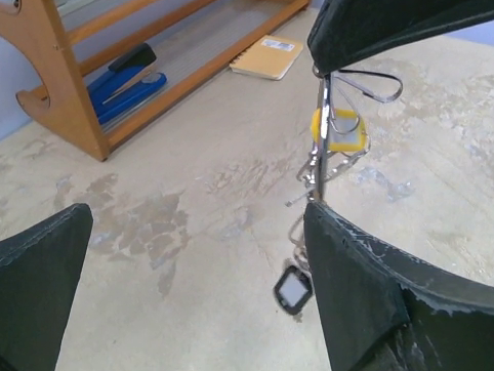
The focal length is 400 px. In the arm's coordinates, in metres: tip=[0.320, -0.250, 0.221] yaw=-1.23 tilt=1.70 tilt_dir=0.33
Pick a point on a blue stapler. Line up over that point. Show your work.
Blue stapler: at (116, 91)
Going straight down, the gripper lands: below the picture
Offset right in the picture ≈ -0.147 m
Offset up in the picture ≈ 0.359 m
Picture right, in the arm's axes = (cos(yaw), sin(yaw)) = (cos(-1.23), sin(-1.23)) = (0.334, -0.942)
Picture up, in the arm's axes = (-sin(yaw), cos(yaw)) = (0.942, 0.334)
Move = offset right × picture right + offset up × picture up = -0.147 × (0.334, -0.942) + 0.359 × (0.942, 0.334) = (0.289, 0.258) m
Target = tip + move = (0.320, -0.250) + (0.289, 0.258) = (0.609, 0.008) m
Length of the move = √(0.289² + 0.258²) = 0.387 m
Lined up to begin with (within 0.02 m)? 0.387 ≥ 0.02, so no
